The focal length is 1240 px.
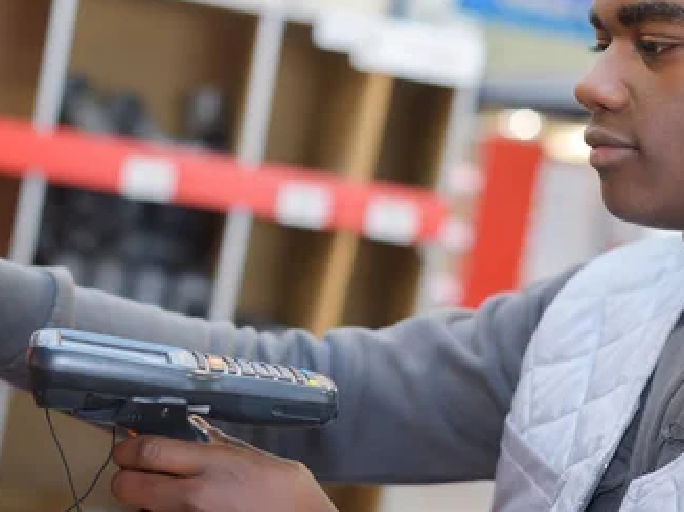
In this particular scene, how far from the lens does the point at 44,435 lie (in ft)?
12.3

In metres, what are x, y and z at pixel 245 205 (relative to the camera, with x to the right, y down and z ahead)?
(-0.25, -0.13, 3.21)

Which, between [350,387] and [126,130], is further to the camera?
[126,130]

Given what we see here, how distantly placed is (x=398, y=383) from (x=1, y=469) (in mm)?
2433

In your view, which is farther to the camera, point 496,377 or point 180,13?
point 180,13

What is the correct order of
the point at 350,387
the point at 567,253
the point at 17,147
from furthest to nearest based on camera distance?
1. the point at 567,253
2. the point at 17,147
3. the point at 350,387

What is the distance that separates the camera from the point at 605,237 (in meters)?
5.75

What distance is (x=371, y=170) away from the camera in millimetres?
3625

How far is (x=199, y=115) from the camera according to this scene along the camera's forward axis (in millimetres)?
3624

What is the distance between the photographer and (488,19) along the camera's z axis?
9.34m

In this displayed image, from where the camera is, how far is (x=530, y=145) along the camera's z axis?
5.93 m

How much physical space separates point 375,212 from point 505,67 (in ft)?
12.8

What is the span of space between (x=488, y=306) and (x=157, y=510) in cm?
71

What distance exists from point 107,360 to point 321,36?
7.61 feet

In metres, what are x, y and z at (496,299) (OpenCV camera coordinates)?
(0.21, 0.06, 1.72)

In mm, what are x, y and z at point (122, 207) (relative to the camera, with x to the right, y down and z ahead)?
(-643, -141, 3604)

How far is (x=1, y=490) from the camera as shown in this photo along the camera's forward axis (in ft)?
12.0

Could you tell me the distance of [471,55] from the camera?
328 centimetres

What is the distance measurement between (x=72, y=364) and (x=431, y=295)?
8.34 ft

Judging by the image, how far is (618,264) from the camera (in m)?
1.59

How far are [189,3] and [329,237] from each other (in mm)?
887

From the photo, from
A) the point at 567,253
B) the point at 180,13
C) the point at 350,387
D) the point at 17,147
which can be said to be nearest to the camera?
the point at 350,387

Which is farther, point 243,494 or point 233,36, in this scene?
point 233,36
